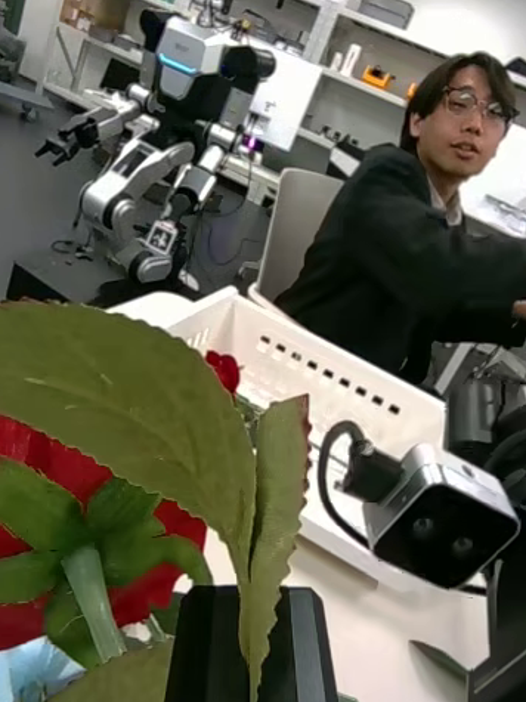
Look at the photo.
**Estimate the real-world distance between the point at [312, 28] and the point at [84, 8].**
2.48 m

**What's the distance from my viewpoint to the point at [312, 28]?**
5.24 m

**How far is the point at [237, 56] located from the point at [500, 209]?**
1.29 m

**Which of the two, the point at [25, 11] or the point at [356, 565], is further from the camera?**
the point at [25, 11]

**Identify the one closer to the camera: the point at [237, 56] or the point at [396, 40].**
the point at [237, 56]

